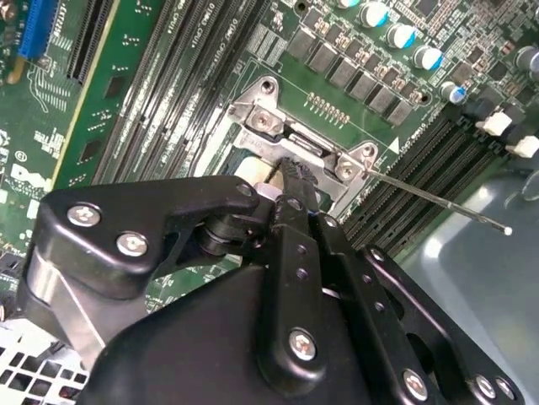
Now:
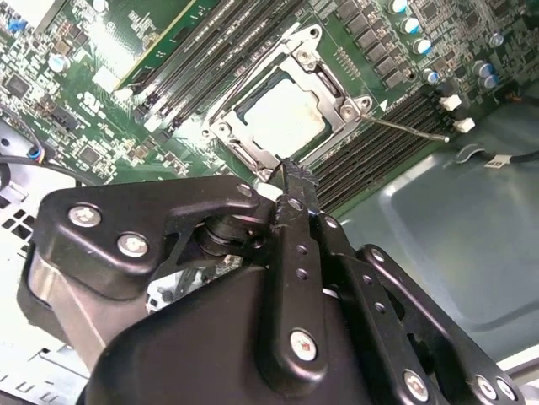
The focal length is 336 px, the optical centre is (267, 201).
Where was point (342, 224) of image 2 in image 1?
hidden
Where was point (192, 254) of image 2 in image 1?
on the gripper
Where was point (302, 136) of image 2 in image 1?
hidden
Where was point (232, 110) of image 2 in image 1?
hidden
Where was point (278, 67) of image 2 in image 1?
[233, 146]
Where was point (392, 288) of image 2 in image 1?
on the gripper
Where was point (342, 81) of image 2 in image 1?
[327, 134]
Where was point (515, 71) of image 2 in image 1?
out of view
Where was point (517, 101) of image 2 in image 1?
out of view
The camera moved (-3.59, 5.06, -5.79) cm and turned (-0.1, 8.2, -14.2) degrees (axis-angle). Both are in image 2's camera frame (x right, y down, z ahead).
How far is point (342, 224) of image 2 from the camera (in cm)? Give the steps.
In image 1: hidden, so can't triangulate
Depth by eye ≈ 26.1 cm
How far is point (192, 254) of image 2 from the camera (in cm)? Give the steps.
In image 1: it moves with the camera, so can't triangulate
Depth by eye ≈ 10.4 cm
